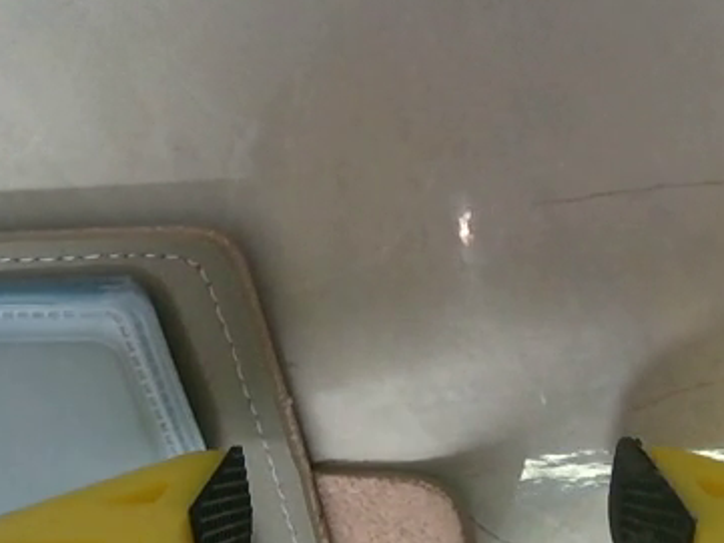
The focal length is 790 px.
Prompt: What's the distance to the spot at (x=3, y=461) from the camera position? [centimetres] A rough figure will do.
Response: Approx. 12 centimetres.

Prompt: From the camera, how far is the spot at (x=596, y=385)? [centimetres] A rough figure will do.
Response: Approx. 9 centimetres.

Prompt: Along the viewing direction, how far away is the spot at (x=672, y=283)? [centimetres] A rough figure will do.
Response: Approx. 8 centimetres.

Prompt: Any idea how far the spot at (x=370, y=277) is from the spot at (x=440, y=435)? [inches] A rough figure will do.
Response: Approx. 1 inch.

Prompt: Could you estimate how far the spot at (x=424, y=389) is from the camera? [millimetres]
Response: Approx. 100 millimetres.

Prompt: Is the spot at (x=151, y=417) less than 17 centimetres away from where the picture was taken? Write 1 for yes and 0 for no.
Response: 1

